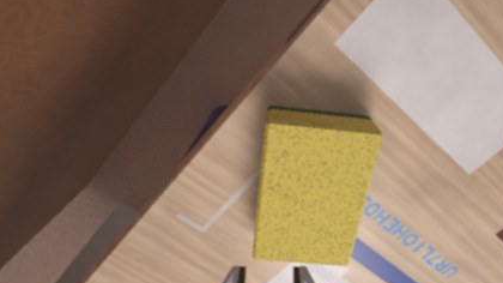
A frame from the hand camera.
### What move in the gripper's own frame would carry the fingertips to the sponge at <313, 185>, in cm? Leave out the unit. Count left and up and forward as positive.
[-2.4, +0.3, +5.9]

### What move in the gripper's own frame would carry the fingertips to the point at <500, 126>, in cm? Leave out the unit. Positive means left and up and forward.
[-14.3, +2.9, +8.3]

